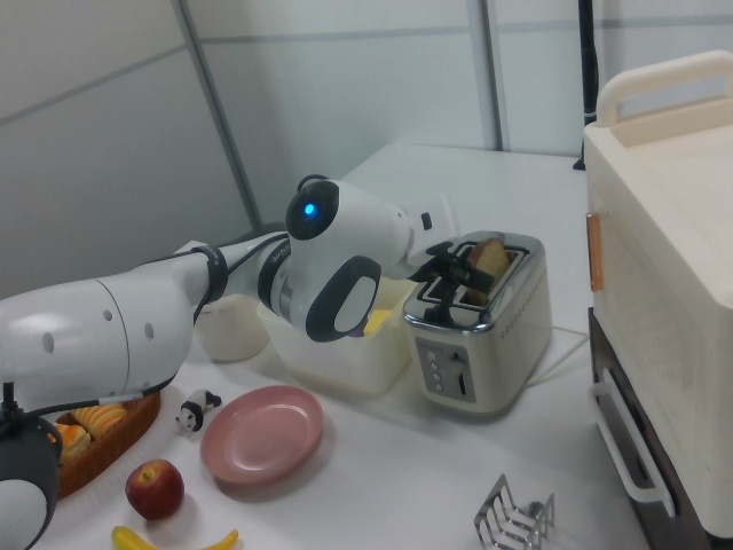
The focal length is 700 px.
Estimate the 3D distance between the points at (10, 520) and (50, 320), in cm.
15.3
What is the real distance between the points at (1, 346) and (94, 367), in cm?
7.1
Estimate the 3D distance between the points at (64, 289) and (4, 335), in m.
0.065
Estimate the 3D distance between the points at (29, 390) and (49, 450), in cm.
5.1
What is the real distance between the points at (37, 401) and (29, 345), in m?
0.046
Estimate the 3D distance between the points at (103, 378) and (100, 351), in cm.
2.6
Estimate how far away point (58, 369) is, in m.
0.557
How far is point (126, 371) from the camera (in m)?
0.598
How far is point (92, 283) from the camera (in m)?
0.606
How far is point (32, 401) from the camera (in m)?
0.551
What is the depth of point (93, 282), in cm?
60.9
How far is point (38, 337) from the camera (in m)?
0.550
